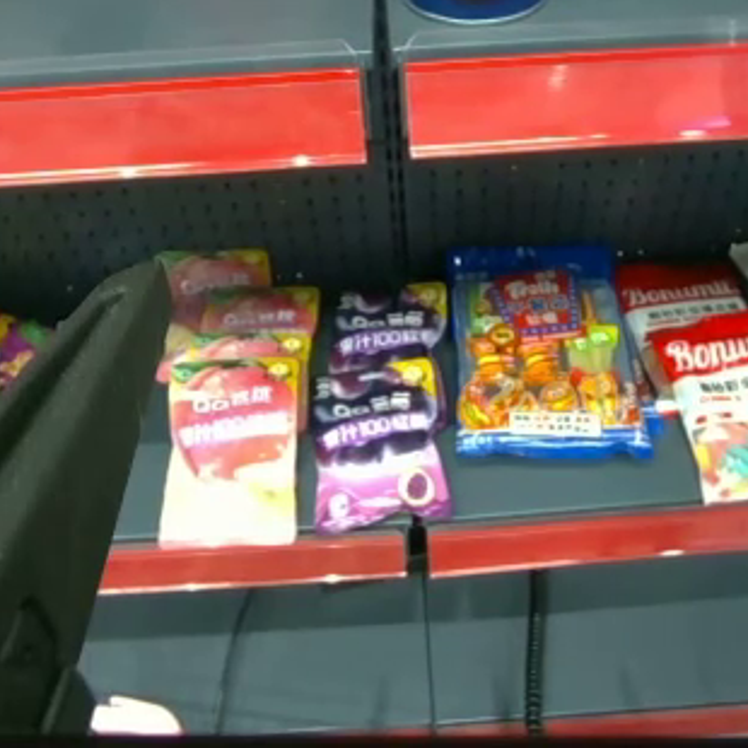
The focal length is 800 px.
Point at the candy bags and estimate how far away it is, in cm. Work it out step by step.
Pixel: (372, 401)
Edges: (316, 452), (431, 439)
Size in pixels = sqrt((431 - 316)^2 + (452 - 439)^2) = 116 px
Actual size: about 10.1 cm
Depth = focal length * actual size / size in pixels = 800 * 10.1 / 116 = 69.7 cm
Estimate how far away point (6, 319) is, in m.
0.83
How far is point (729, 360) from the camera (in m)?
0.72
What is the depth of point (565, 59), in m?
0.36
